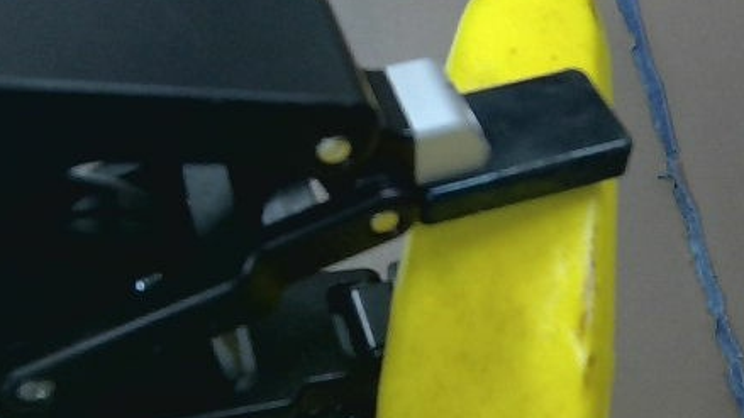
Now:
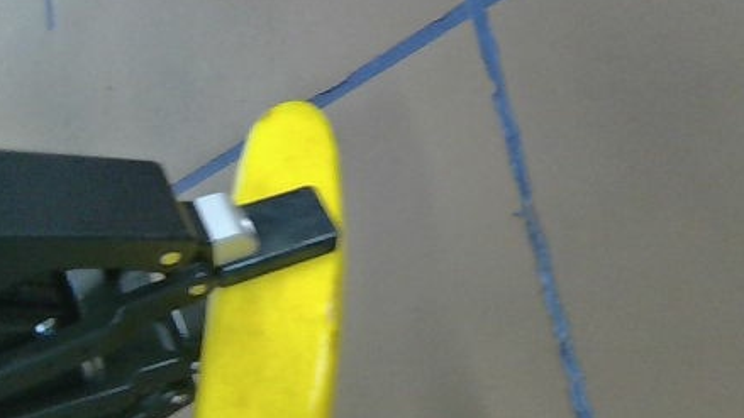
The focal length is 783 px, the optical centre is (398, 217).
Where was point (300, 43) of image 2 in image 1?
[428, 17]
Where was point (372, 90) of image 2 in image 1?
hidden
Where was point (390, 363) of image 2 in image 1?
hidden
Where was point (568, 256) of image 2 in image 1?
[723, 221]
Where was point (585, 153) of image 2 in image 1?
[741, 103]
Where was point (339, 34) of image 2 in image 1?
hidden
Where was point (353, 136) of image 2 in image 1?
hidden
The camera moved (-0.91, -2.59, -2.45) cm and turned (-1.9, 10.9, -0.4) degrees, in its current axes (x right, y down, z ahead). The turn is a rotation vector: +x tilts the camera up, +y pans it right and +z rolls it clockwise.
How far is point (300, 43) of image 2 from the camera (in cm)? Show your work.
Same point in image 1: (428, 17)
Lens distortion: small
Without the rotation = (428, 17) rotated by (1.9, -10.9, 0.4) degrees = (279, -14)
Shift in y = -14 − 43 = -57 px
Pixels from centre = -14 − 217 = -231 px
Depth = (focal length × move down − pixels from centre × move ahead) / shift = (783 × (-2.59) − (-231) × (-2.45)) / (-57) = (-2027.97 − 565.95) / (-57) = -2593.92 / (-57) = 45.5 cm
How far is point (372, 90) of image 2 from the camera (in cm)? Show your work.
Same point in image 1: hidden, so can't triangulate
Depth by eye ≈ 42.4 cm
